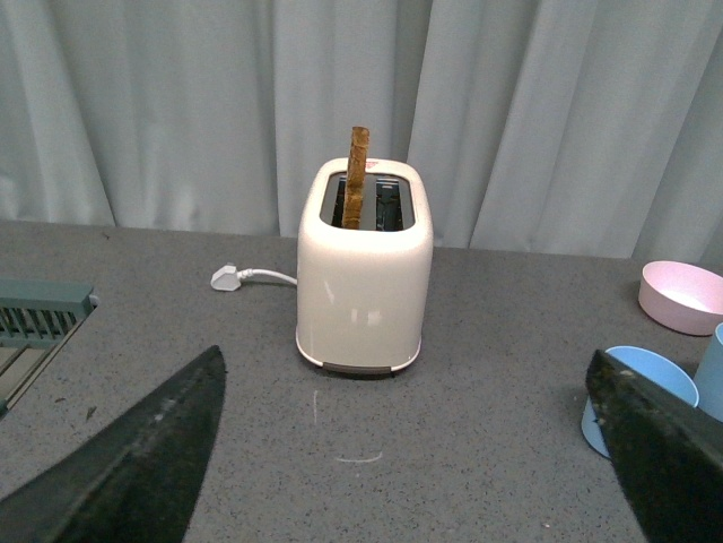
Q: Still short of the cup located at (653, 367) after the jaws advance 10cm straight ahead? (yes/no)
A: Yes.
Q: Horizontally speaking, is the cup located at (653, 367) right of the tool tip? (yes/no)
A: Yes.
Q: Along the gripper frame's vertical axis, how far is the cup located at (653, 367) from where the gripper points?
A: 20.7cm down.
